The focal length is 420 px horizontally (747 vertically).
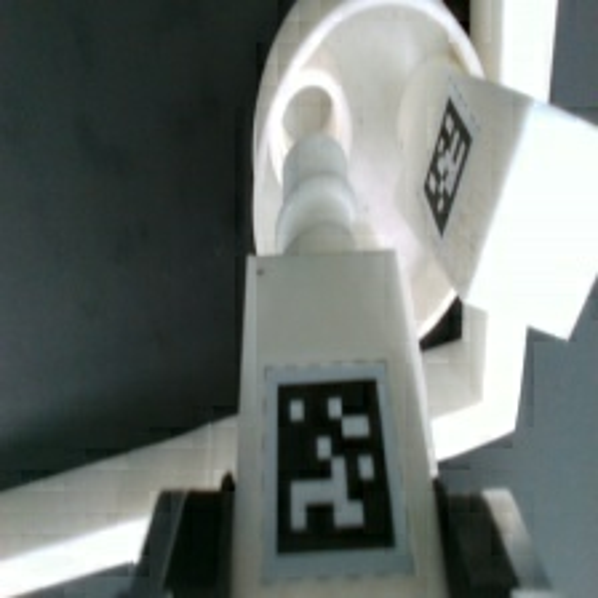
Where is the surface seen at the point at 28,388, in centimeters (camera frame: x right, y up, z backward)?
(-15.5, -3.0, -23.9)

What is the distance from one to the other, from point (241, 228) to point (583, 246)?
0.148m

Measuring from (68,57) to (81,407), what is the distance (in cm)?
11.8

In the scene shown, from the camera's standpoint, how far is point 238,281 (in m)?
0.226

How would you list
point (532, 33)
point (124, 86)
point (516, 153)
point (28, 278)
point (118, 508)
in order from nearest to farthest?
point (516, 153) → point (532, 33) → point (124, 86) → point (28, 278) → point (118, 508)

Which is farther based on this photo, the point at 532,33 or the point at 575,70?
the point at 575,70

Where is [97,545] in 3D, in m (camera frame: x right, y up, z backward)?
(-0.116, -0.080, -0.239)

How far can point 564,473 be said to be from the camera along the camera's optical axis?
0.304 metres

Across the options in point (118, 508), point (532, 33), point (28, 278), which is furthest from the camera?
point (118, 508)

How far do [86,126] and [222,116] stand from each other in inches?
2.39

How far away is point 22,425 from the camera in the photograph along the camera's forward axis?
248mm

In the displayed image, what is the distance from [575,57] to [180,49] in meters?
0.181

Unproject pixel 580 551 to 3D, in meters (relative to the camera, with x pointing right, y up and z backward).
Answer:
(0.225, -0.117, -0.342)

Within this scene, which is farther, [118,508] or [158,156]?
[118,508]

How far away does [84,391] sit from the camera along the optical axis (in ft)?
0.797

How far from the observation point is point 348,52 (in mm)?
177

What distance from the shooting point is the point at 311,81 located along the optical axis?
16.8 centimetres

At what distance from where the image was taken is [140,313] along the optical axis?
228mm

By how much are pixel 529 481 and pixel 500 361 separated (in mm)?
119

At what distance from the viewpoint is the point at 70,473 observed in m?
0.262

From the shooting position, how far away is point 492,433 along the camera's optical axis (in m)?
0.238

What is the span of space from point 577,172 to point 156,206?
173mm

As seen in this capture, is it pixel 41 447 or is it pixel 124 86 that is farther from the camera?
pixel 41 447
